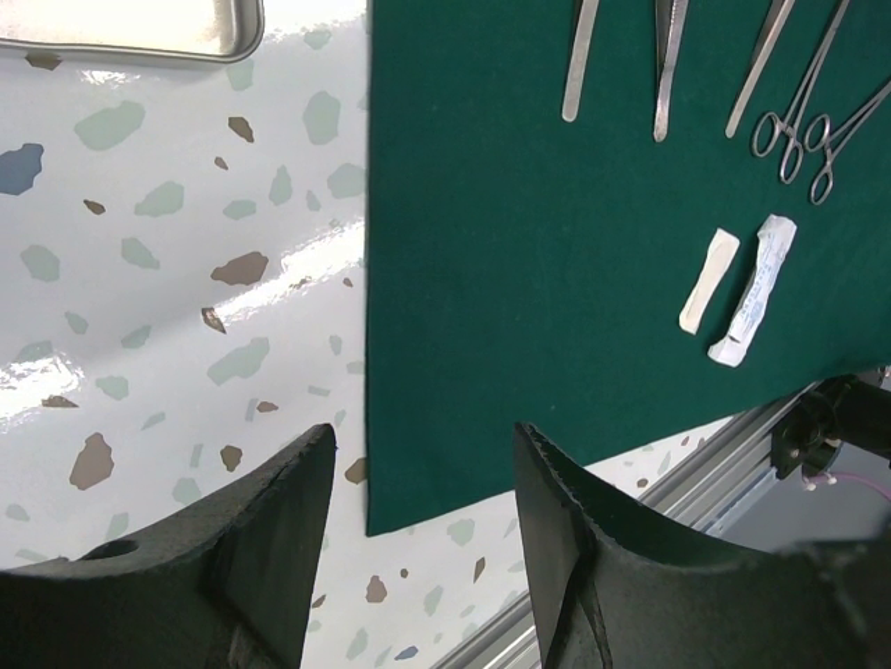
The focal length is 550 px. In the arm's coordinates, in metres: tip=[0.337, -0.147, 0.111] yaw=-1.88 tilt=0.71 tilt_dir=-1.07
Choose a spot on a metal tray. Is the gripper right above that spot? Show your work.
Metal tray: pixel (212, 31)
Spot straight below the gripper: (312, 327)
Offset right in the picture ~ -0.027 m
Offset up in the picture ~ 0.106 m
Picture right, in the arm's axes = (cos(yaw), sin(yaw)) = (cos(-1.88), sin(-1.88)) = (-0.304, -0.953)
Picture up, in the arm's axes = (-sin(yaw), cos(yaw)) = (0.953, -0.304)
Move = offset right * picture right + offset up * picture up = -0.027 * (-0.304, -0.953) + 0.106 * (0.953, -0.304) = (0.109, -0.006) m
Target = tip + move = (0.337, -0.147) + (0.109, -0.006) = (0.446, -0.153) m
Distance to move = sqrt(0.109**2 + (-0.006)**2) = 0.109 m
Lined up (within 0.02 m)? 0.109 >= 0.02, so no
